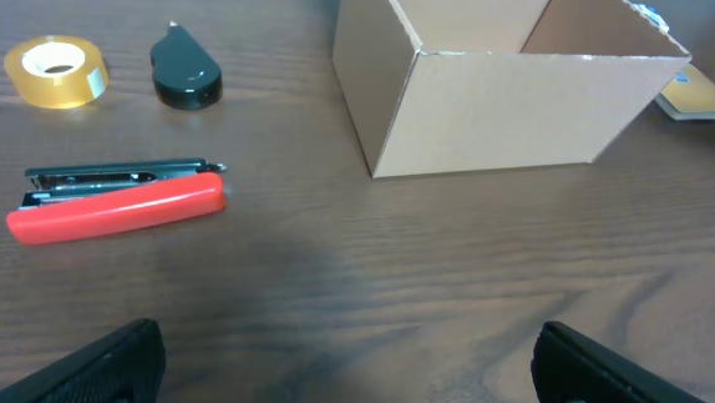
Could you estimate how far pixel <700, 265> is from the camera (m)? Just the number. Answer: 0.291
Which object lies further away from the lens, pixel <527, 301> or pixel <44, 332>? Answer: pixel <527, 301>
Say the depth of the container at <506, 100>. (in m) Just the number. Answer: 0.238
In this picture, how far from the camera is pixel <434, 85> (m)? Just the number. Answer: 0.215
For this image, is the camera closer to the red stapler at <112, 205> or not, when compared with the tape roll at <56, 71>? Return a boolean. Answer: true
